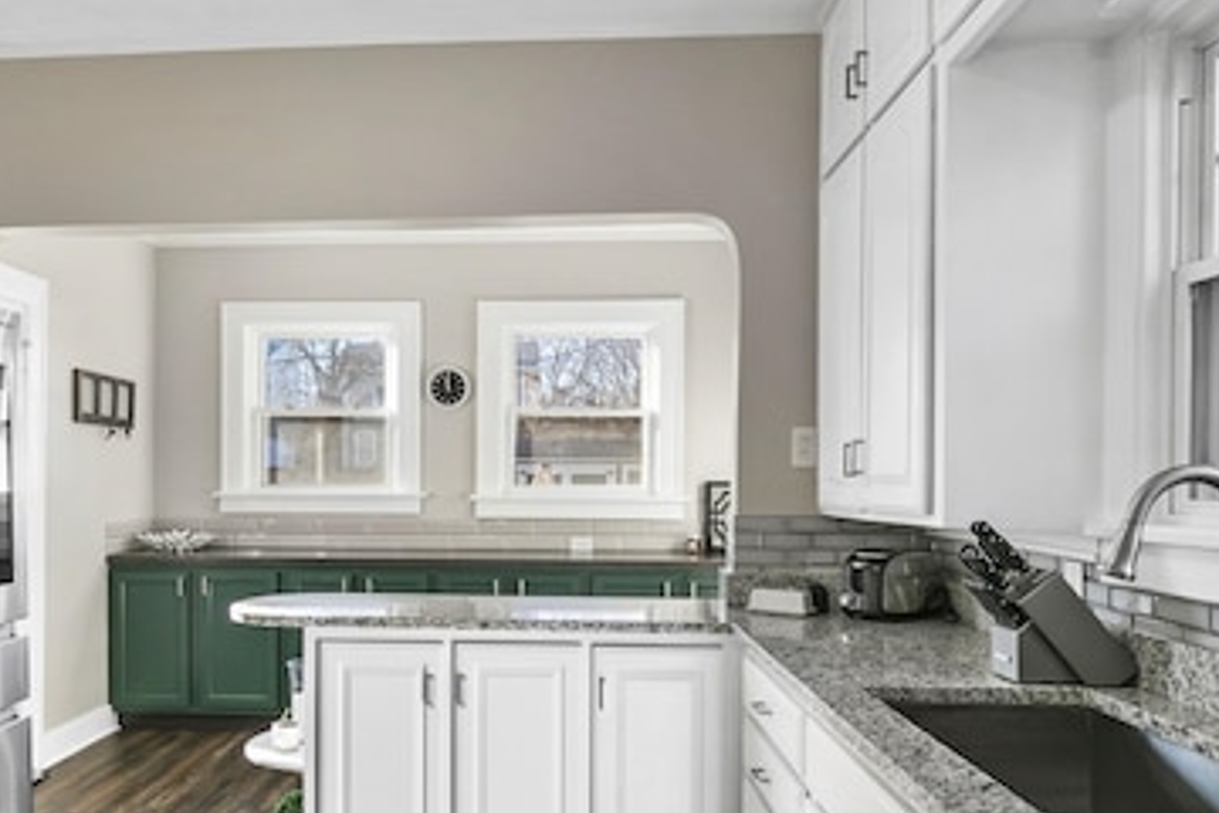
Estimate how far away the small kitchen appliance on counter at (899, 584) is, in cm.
313.9
